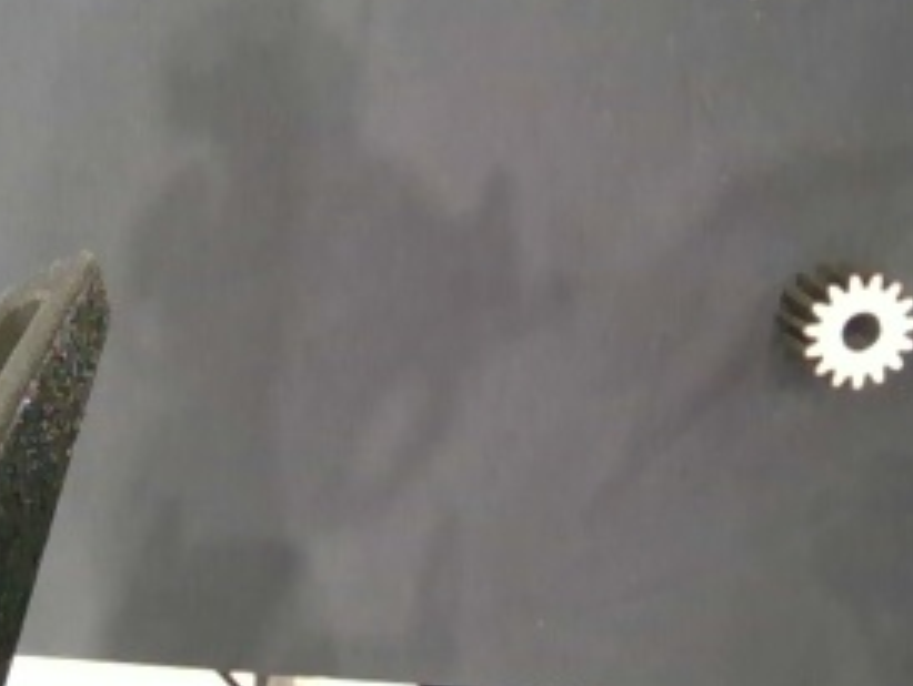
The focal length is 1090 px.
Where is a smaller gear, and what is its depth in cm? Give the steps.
Location: (844, 308)
Endpoints: (805, 354), (897, 288)
Size in pixels = √((897 − 805)² + (354 − 288)²) = 113 px
Real size ≈ 3.9 cm
Distance = focal length × real size / size in pixels = 1090 × 3.9 / 113 = 37.6 cm
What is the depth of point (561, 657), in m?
0.432
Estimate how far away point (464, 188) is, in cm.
37.7
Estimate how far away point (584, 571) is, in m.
0.422
